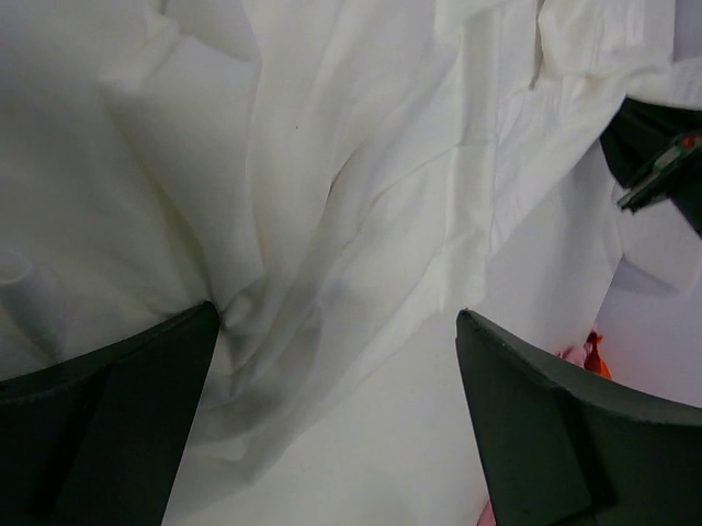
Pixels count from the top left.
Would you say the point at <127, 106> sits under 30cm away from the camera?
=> yes
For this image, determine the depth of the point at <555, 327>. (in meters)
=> Maybe 0.514m.
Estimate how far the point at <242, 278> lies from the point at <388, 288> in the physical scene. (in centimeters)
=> I get 9.7cm.
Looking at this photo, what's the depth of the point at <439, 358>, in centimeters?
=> Roughly 29.8cm from the viewpoint.
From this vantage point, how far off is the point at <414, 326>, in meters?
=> 0.258m from the camera.
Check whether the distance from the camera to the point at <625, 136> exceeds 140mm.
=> yes
